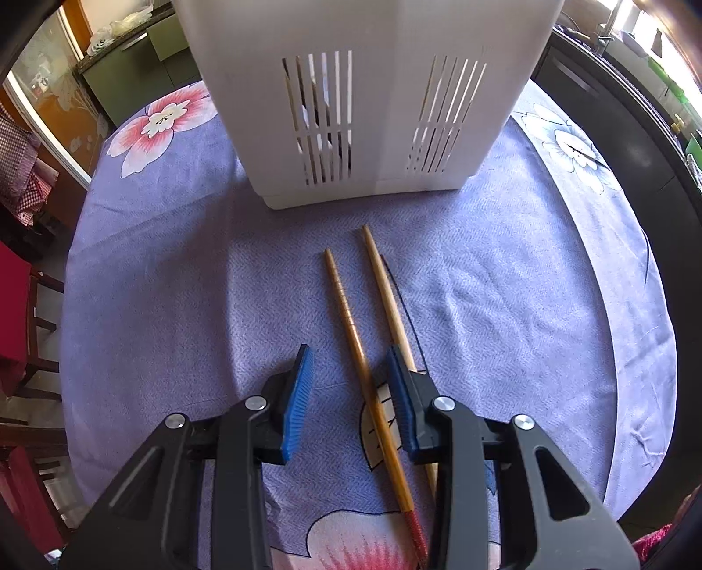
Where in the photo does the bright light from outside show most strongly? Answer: The upper right corner
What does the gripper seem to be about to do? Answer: It seems to be about to pick up a chopstick from the table.
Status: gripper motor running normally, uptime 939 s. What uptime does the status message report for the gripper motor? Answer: 939 s
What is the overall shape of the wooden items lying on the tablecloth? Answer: Long, thin and tapered
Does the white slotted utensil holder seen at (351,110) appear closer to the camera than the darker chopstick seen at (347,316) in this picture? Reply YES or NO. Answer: YES
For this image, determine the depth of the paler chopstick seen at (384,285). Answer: 5.3 inches
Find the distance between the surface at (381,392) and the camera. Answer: 4.8 inches
